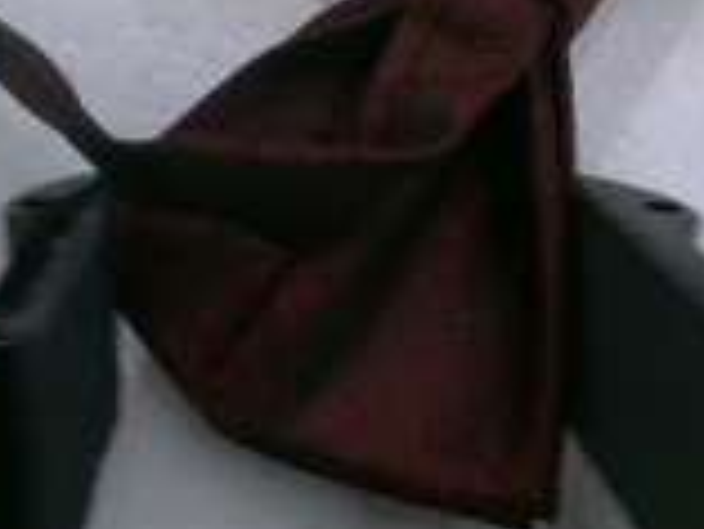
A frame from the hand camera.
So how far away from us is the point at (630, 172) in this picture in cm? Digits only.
11.5

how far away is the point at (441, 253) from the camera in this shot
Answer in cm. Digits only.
9.6

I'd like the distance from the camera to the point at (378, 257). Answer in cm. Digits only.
9.4

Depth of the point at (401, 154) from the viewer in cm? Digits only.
8.9

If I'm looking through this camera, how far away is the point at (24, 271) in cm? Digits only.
7.6

